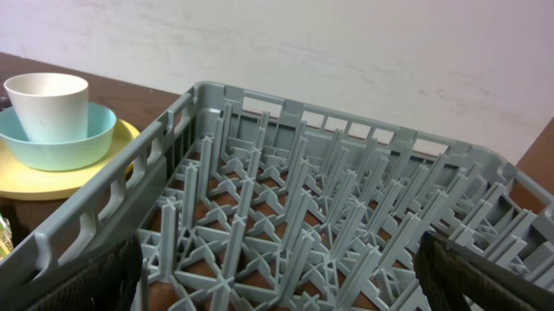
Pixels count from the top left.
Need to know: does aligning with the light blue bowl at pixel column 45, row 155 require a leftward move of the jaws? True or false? True
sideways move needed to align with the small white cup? 23.7 cm left
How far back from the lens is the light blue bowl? Around 30.0 cm
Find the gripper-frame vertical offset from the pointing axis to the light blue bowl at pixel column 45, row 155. 5.5 cm down
